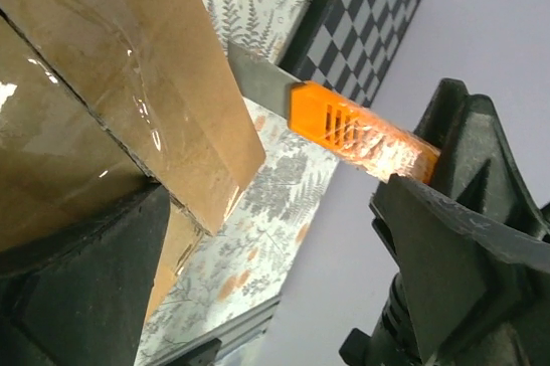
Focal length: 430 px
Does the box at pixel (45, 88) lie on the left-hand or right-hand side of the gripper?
left
